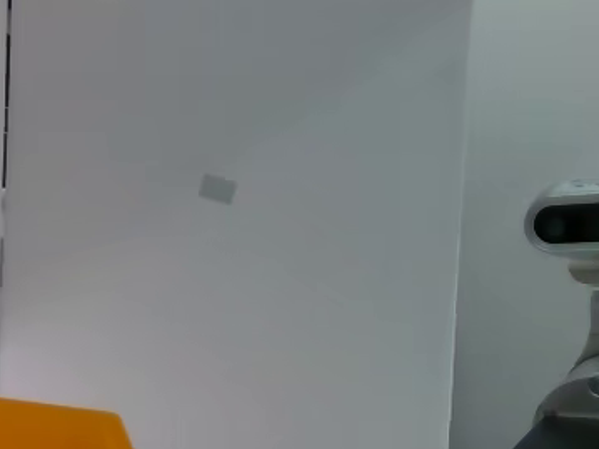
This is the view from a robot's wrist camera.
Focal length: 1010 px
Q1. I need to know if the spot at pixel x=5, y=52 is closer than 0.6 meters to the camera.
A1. no

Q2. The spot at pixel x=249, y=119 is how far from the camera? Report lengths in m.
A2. 0.847 meters

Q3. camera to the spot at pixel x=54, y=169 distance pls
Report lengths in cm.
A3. 88.1 centimeters

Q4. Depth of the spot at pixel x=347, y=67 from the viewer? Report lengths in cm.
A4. 83.3 centimeters

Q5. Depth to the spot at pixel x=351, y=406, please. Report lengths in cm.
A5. 82.3 centimeters

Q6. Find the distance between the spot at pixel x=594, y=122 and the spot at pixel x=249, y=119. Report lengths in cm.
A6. 198.9 centimeters

